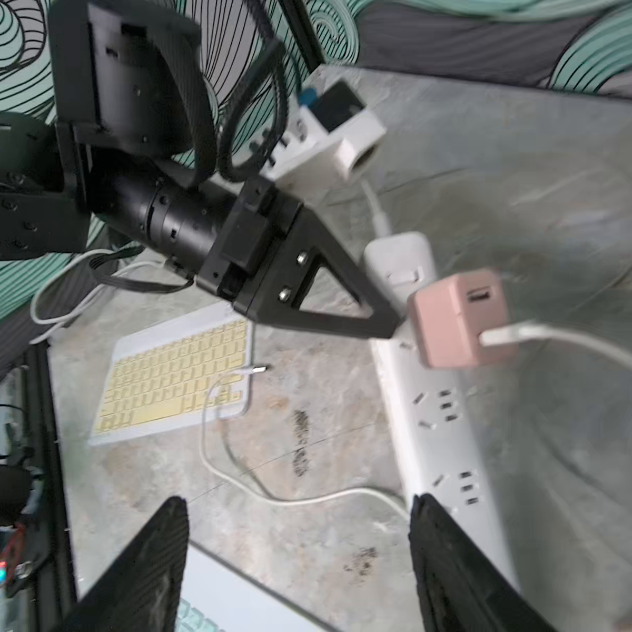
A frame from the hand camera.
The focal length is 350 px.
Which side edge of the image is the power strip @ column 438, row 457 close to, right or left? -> right
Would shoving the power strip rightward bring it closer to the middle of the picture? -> no
